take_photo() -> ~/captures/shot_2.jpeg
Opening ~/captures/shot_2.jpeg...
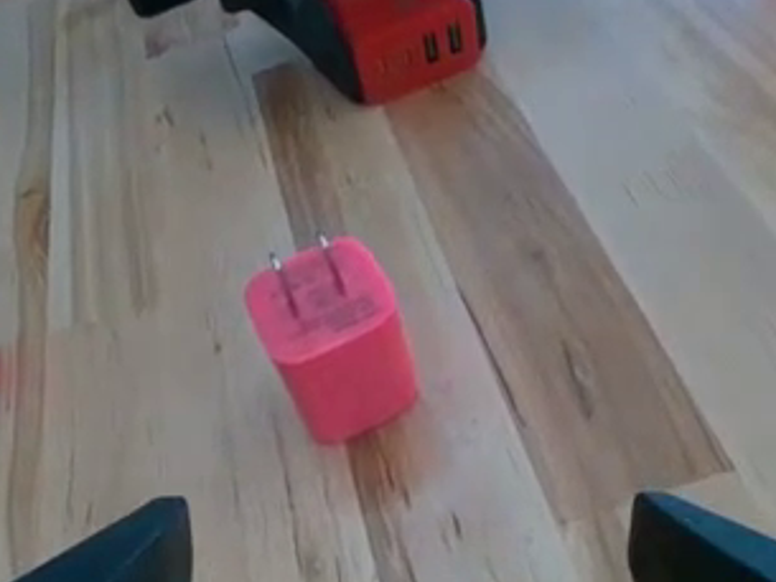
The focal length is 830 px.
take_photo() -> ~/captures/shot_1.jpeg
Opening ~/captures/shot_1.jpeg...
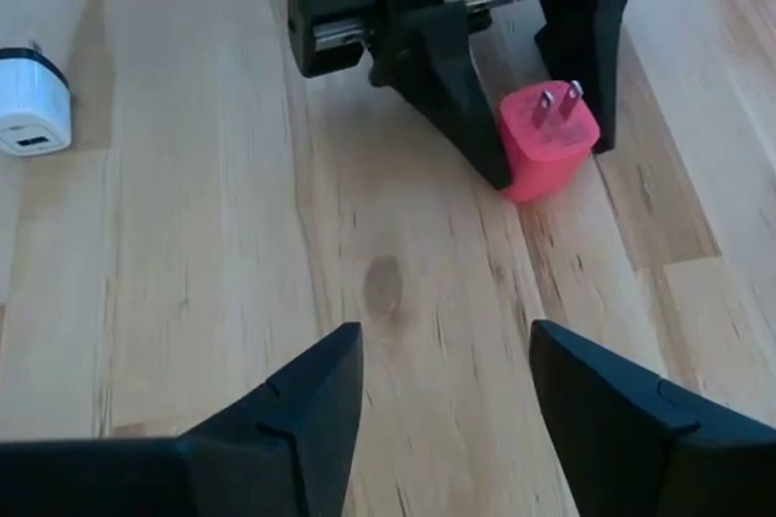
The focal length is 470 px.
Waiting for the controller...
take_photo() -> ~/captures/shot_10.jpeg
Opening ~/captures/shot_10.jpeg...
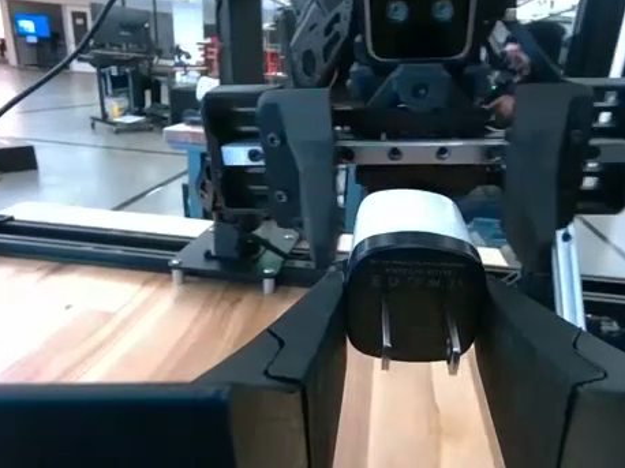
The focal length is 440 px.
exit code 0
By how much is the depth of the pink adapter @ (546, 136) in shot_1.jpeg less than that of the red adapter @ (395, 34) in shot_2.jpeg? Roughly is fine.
11 centimetres
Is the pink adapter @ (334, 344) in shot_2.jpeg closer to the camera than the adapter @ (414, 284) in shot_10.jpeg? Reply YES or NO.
NO
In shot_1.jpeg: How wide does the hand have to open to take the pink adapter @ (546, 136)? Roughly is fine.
approx. 4 centimetres
